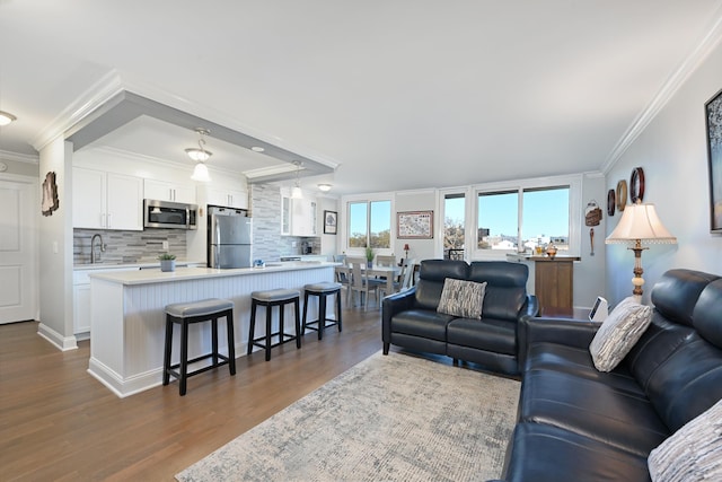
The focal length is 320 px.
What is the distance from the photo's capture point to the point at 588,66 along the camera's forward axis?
2.15m

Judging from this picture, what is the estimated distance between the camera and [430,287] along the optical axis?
12.4 ft

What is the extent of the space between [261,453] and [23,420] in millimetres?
1718

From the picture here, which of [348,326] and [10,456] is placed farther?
[348,326]

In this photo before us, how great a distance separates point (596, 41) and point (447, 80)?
888mm

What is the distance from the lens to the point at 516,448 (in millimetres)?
1203

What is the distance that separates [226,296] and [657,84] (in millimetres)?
4121

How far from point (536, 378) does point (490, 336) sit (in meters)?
1.08

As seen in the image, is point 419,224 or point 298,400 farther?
point 419,224

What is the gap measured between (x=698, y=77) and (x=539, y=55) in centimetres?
105

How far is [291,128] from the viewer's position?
3324 millimetres

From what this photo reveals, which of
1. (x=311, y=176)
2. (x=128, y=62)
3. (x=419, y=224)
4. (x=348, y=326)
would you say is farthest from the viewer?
(x=419, y=224)

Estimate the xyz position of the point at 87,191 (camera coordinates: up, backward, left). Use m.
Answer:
(0.64, -4.07, 3.53)

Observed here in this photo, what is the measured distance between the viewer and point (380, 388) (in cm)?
261

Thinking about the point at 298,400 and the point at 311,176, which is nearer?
the point at 298,400

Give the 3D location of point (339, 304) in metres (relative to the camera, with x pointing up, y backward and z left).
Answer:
(-0.84, -4.20, 0.29)

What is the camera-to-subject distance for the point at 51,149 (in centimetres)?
364

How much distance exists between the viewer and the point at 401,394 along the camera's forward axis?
2.51 metres

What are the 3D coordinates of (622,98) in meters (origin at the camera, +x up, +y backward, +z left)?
(1.19, -2.64, -2.18)

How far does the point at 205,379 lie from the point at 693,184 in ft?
13.1

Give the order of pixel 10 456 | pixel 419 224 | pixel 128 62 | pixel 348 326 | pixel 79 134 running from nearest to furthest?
pixel 10 456 < pixel 128 62 < pixel 79 134 < pixel 348 326 < pixel 419 224

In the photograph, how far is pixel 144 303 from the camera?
2.62 meters

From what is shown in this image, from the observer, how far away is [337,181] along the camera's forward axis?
6.16 m
